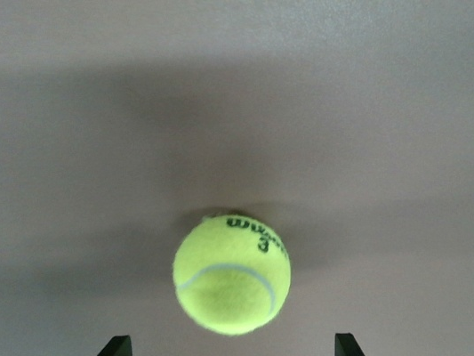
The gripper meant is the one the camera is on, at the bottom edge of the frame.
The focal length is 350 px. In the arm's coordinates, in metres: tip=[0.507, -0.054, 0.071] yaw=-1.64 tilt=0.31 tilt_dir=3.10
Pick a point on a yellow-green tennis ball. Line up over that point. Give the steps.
Yellow-green tennis ball: pixel (231, 264)
Spot straight below the gripper: (235, 312)
Gap right in the image: about -0.002 m
Gap up in the image: about 0.024 m
Image right, in the arm's axes = (cos(yaw), sin(yaw)) = (cos(-1.64), sin(-1.64)) = (-0.069, -0.998)
Image up, in the arm's axes = (-sin(yaw), cos(yaw)) = (0.998, -0.069)
Move = gap right * image right + gap up * image up = -0.002 * (-0.069, -0.998) + 0.024 * (0.998, -0.069) = (0.024, 0.000) m
Target = tip + move = (0.507, -0.054) + (0.024, 0.000) = (0.531, -0.054) m
Distance to move = sqrt(0.024^2 + 0.000^2) = 0.024 m
Already lined up (within 0.02 m)? 0.024 >= 0.02, so no
